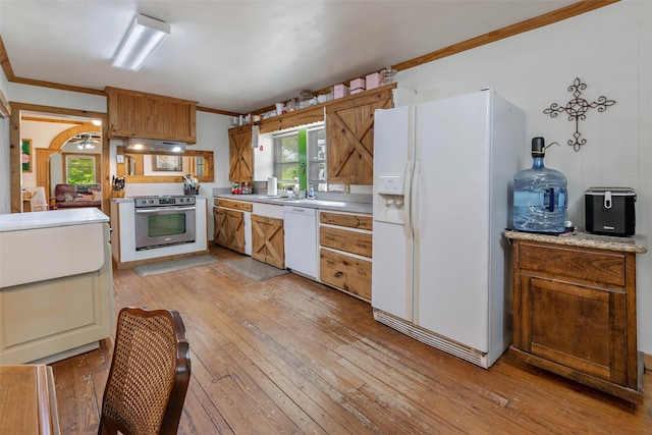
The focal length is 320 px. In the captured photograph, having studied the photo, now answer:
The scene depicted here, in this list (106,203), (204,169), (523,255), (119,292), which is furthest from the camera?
(204,169)

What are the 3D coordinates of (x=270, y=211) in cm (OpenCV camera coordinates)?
(-77, -9, 449)

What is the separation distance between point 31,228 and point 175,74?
8.65 feet

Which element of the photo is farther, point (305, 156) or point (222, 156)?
point (222, 156)

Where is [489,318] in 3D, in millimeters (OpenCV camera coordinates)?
(1091, 673, 2150)

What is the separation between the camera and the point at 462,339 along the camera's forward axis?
7.39 ft

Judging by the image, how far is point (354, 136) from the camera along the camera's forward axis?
12.0ft

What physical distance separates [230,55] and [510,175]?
9.46 feet

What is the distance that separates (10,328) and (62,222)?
28.3 inches

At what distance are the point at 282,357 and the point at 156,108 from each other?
4.36 metres

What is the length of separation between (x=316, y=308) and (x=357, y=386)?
47.7 inches

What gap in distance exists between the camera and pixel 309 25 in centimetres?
269

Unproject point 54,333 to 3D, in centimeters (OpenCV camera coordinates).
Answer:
(-186, 80, 221)

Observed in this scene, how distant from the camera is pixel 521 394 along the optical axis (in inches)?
74.7

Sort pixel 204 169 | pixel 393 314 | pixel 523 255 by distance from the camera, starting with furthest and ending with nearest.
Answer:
pixel 204 169 > pixel 393 314 > pixel 523 255

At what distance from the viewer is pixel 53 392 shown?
854 millimetres

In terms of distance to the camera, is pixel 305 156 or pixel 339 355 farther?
pixel 305 156

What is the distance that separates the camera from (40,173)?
867 cm

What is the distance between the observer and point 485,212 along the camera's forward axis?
2.10m

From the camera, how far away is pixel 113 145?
4891mm

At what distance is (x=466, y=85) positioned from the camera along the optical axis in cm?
303

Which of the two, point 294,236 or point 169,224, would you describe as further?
point 169,224

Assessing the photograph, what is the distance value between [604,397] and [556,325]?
17.2 inches
